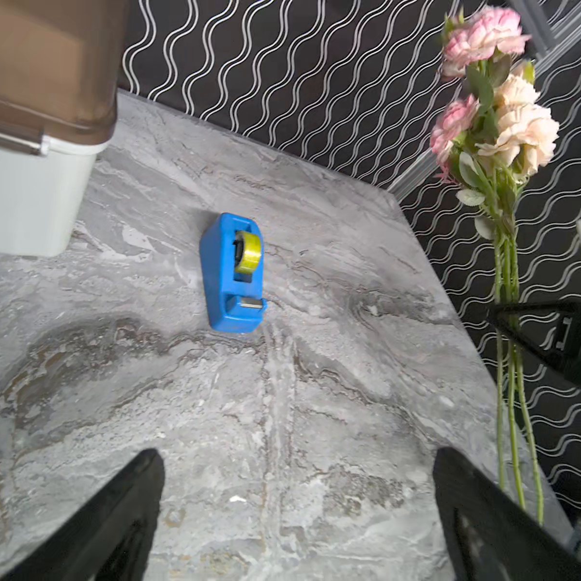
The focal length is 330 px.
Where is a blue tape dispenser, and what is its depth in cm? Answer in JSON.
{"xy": [232, 240], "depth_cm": 33.6}
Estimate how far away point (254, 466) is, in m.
0.287
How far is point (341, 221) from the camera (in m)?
0.584
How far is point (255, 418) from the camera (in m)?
0.309
